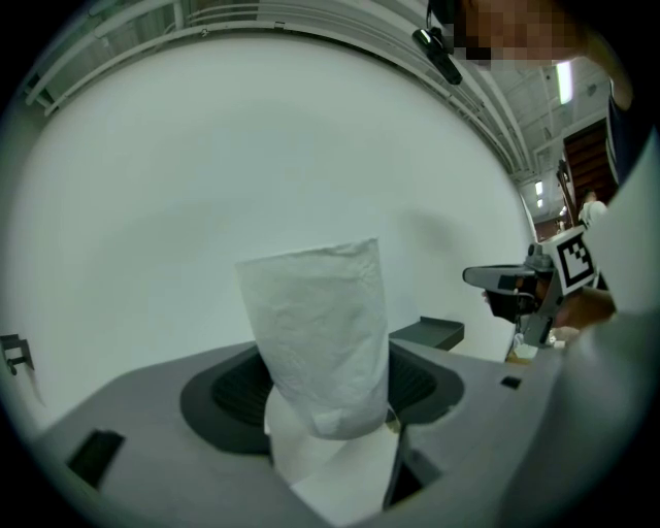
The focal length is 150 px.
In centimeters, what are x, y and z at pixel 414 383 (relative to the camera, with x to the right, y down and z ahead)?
(4.4, 6.1, 6.4)

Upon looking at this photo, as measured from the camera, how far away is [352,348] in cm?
7.5

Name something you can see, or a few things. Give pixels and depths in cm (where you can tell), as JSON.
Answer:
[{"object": "holder", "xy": [427, 333]}, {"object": "roll", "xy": [320, 331], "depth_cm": 7.2}]

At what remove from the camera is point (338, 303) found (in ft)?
0.237

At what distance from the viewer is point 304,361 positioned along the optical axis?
0.246 ft

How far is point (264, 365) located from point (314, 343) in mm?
44

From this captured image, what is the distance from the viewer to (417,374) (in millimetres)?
63

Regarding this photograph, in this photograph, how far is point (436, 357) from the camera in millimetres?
68

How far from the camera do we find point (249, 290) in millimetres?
76

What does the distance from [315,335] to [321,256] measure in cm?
3.9

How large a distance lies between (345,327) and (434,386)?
0.048m

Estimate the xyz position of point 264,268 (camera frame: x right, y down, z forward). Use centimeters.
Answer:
(-3.2, 0.1, 7.2)

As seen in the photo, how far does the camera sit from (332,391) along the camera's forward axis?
0.077 metres

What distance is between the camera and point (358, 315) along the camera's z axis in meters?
0.075

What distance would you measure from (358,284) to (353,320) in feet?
0.060
